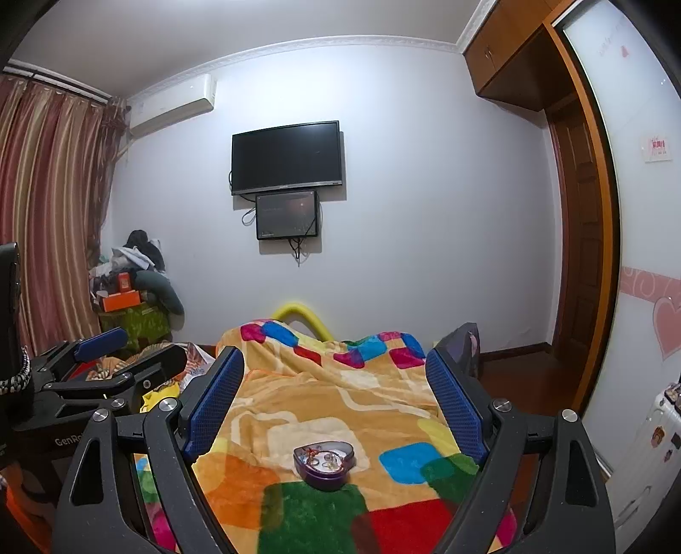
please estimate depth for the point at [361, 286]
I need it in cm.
165.8 centimetres

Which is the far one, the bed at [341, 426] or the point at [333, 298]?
the point at [333, 298]

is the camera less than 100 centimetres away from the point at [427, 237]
no

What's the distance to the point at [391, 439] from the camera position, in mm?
412 millimetres

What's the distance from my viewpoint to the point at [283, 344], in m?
0.863 metres

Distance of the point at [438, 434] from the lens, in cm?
40.9 centimetres

